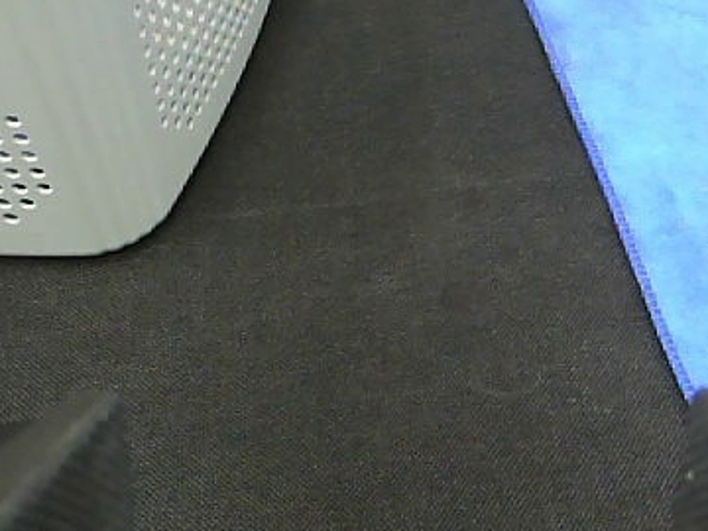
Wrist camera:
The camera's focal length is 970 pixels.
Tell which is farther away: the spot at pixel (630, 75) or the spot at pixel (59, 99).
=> The spot at pixel (630, 75) is further.
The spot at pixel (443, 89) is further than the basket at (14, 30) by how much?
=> Roughly 17.6 cm.
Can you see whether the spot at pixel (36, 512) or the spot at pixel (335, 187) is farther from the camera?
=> It would be the spot at pixel (335, 187).
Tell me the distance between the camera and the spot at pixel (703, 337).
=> Close to 41.7 cm.
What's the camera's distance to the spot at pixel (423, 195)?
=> About 47.3 cm.
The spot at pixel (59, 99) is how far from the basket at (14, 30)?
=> About 3.5 cm.
